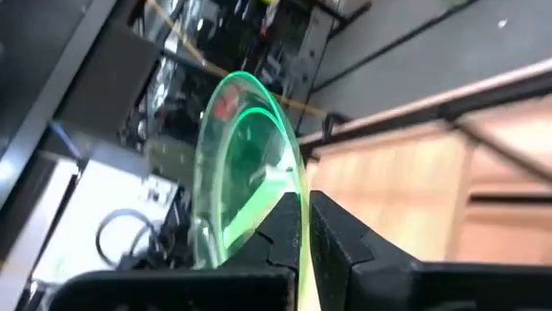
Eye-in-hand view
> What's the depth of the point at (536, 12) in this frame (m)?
1.38
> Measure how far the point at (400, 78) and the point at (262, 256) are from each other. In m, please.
2.28
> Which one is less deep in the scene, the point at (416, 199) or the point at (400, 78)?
point at (416, 199)
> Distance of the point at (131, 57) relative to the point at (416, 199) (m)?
2.84
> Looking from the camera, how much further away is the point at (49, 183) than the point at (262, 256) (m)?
2.86
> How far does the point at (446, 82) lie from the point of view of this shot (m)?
1.71
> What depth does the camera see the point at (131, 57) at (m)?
2.59
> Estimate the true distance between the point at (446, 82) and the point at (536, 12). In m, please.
0.46
